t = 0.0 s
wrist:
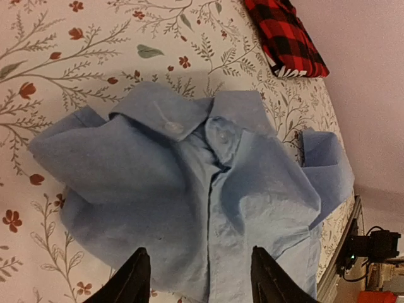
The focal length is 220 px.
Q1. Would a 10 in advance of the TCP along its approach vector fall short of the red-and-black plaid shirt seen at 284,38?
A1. Yes.

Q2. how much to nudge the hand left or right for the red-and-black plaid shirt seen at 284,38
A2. Right 5.9 in.

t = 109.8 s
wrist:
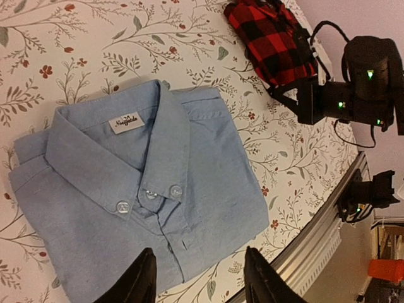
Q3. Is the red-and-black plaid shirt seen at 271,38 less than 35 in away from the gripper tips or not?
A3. Yes.

